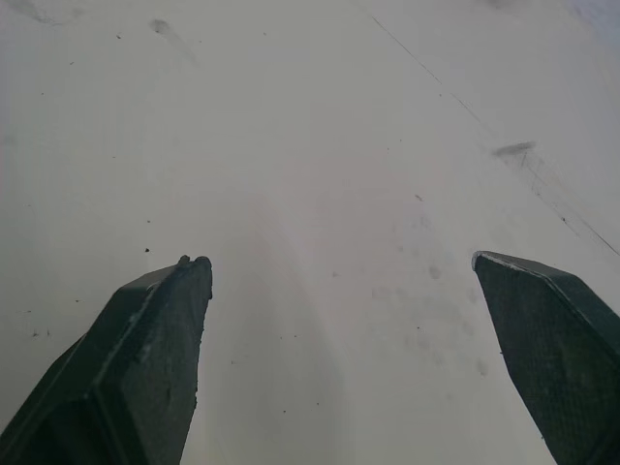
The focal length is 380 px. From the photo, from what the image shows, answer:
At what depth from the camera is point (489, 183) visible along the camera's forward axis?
266 mm

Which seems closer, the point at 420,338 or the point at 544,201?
the point at 420,338

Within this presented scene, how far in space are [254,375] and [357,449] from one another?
0.152 ft

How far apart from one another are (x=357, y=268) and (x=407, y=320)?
0.03 m

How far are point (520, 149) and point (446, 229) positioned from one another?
15.2 cm

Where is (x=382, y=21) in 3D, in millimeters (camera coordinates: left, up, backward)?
(-56, 168, -298)

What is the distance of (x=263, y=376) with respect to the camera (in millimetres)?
131

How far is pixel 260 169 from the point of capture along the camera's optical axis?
17.4 cm

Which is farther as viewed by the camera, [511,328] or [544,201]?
[544,201]

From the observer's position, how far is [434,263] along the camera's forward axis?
0.20 m

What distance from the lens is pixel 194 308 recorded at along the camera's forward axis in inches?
3.52

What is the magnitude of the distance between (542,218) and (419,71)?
0.476 ft

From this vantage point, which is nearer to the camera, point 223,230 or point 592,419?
point 592,419

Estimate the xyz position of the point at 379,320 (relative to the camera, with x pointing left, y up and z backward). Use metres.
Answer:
(-0.030, -0.038, -0.168)

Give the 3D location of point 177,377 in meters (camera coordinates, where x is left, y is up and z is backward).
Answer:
(0.026, -0.028, -0.073)

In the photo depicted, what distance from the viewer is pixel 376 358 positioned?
15.7 centimetres

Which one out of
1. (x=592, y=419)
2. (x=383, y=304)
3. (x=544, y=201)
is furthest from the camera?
(x=544, y=201)

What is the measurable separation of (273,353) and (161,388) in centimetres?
7.4

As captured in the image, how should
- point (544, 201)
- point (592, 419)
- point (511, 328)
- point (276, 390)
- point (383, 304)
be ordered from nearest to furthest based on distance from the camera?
point (592, 419) → point (511, 328) → point (276, 390) → point (383, 304) → point (544, 201)

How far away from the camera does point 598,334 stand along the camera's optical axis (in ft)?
0.20

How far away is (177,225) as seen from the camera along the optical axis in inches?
5.61

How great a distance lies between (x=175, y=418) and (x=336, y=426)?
8.0 cm

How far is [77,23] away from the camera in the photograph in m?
0.16
